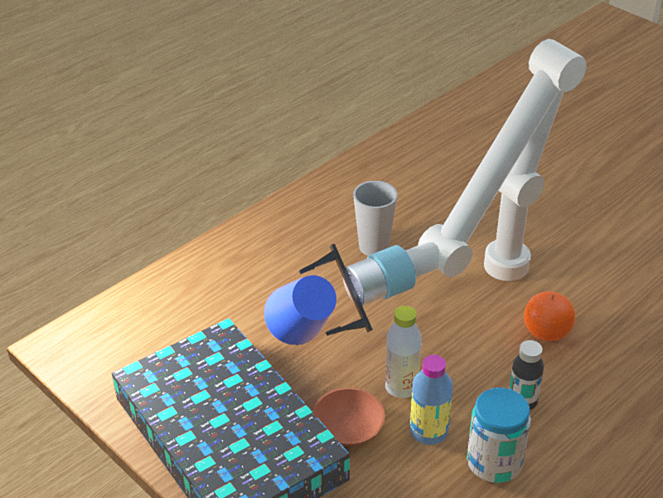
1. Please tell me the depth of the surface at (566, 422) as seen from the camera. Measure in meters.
About 1.51 meters
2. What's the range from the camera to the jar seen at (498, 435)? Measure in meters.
About 1.37 meters
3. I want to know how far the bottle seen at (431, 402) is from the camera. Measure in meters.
About 1.42 meters
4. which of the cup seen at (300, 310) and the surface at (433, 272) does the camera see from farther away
The surface at (433, 272)
